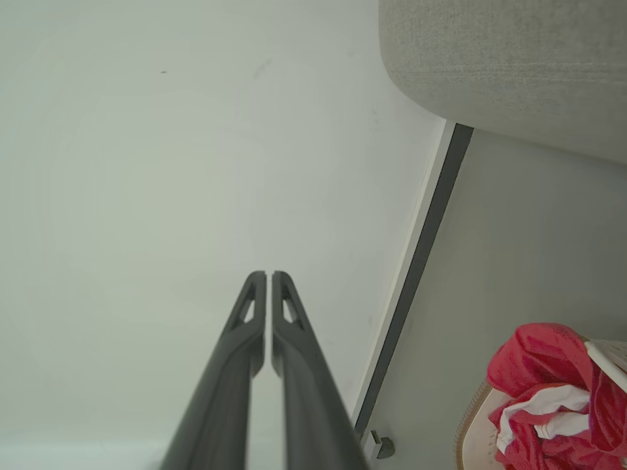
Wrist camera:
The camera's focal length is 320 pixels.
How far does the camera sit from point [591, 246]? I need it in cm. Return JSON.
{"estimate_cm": 46.9}
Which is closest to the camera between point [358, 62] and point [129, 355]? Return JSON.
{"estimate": "point [358, 62]"}
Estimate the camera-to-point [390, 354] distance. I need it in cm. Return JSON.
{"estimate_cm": 92.9}
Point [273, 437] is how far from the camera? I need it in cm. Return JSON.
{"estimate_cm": 96.2}
